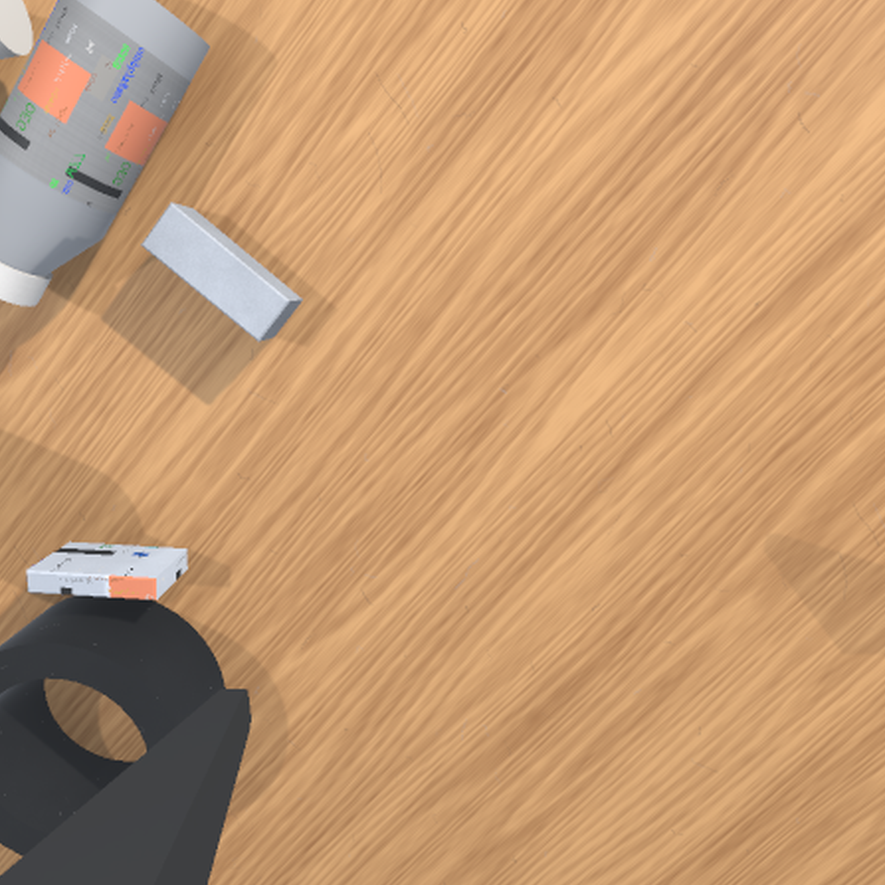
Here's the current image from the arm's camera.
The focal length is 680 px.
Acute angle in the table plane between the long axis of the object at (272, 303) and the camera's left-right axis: 40 deg
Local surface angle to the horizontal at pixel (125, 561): 90 deg
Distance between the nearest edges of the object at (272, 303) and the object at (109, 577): 10.8 centimeters
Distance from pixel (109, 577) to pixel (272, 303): 13.4 centimeters
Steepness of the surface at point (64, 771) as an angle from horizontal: 90 deg
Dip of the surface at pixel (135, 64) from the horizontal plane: 42 deg
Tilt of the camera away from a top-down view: 13 deg
